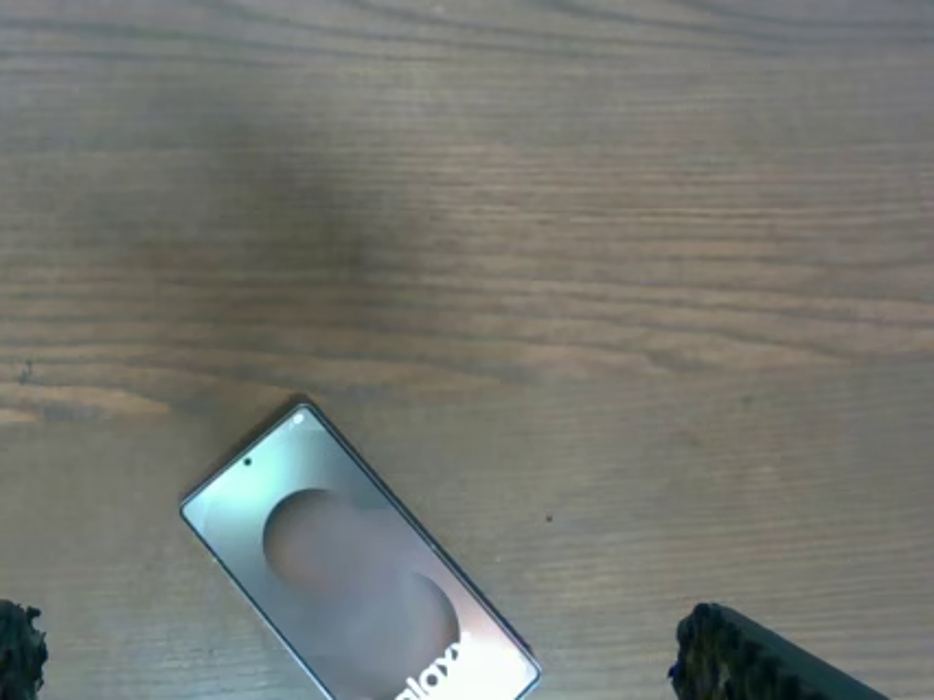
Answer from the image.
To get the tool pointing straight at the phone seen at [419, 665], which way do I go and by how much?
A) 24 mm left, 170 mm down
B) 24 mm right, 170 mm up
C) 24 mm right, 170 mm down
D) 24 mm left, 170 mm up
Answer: C
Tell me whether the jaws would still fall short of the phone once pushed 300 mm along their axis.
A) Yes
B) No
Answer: B
